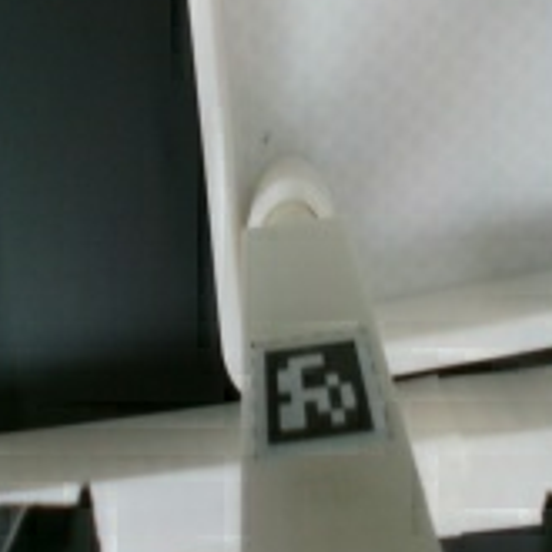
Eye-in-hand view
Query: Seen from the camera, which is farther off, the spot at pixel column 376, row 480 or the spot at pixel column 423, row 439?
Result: It would be the spot at pixel column 423, row 439.
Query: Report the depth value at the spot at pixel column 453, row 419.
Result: Roughly 0.188 m.
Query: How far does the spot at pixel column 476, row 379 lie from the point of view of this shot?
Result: Approximately 0.202 m.
